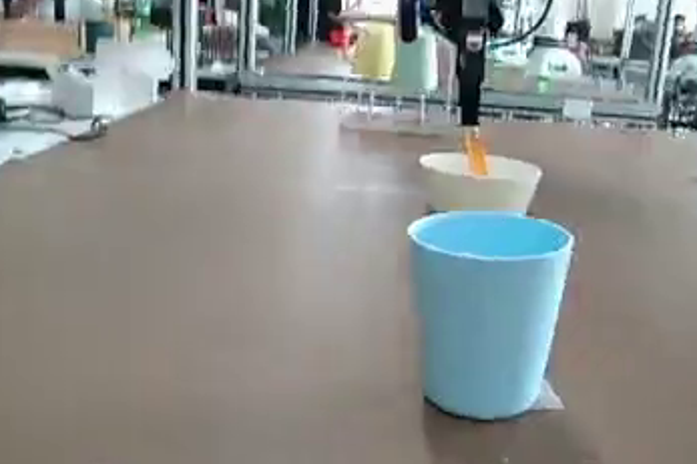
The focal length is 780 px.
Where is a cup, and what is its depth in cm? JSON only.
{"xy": [489, 316], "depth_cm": 34.0}
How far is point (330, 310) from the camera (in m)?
0.489
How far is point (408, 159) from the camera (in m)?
1.014
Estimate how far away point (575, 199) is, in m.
0.852
